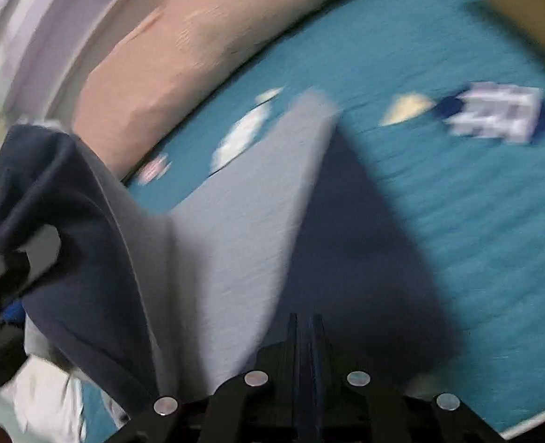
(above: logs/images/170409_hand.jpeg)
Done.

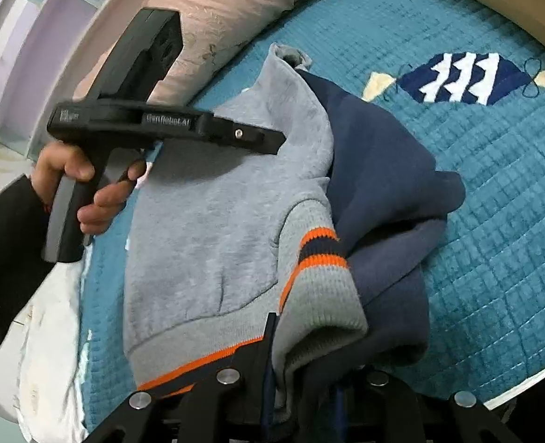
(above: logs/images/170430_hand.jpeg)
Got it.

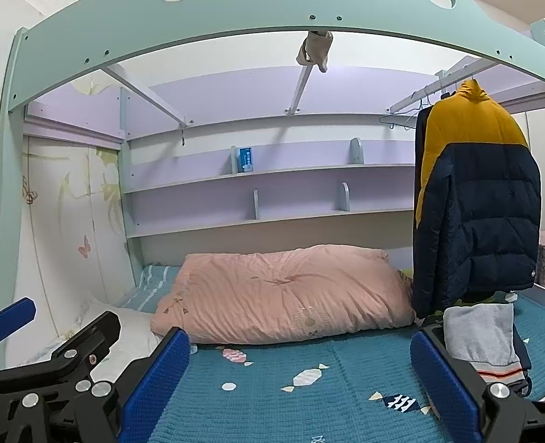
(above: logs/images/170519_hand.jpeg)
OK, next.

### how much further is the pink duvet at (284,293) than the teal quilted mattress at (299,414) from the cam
38.6 cm

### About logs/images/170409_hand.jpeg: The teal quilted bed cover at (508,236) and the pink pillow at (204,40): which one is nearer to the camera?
the teal quilted bed cover

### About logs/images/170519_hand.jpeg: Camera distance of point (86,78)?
99.8 cm

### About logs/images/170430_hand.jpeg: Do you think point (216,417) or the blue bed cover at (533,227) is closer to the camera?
point (216,417)

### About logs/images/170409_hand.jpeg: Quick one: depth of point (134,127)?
50.6 cm

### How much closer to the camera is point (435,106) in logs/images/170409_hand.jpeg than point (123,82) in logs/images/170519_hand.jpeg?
52.4 cm

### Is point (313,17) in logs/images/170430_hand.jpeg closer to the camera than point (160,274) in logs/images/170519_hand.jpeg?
yes

